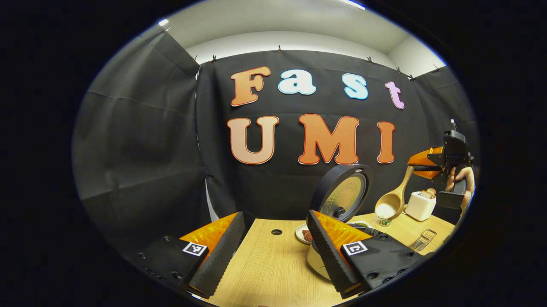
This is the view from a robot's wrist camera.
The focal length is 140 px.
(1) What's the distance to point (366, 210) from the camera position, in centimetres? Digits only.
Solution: 71.4
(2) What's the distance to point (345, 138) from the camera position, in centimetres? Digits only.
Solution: 70.7
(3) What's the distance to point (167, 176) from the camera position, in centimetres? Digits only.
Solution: 53.6
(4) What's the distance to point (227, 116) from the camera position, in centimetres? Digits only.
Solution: 81.3
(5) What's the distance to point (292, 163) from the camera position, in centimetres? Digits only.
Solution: 76.5
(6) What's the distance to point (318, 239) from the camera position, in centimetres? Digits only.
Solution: 9.4
